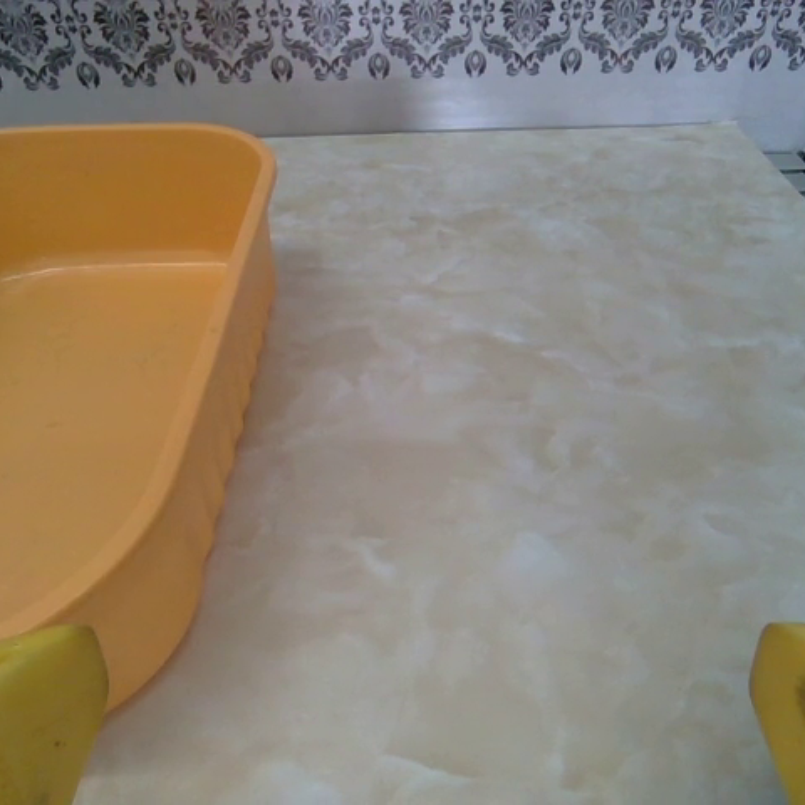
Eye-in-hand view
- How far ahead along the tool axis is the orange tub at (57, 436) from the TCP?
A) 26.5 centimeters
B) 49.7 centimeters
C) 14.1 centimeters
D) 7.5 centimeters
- C
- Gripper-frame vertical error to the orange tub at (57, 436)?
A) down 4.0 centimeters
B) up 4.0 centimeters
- A
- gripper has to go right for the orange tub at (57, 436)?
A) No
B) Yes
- A
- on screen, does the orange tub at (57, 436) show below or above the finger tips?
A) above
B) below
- A
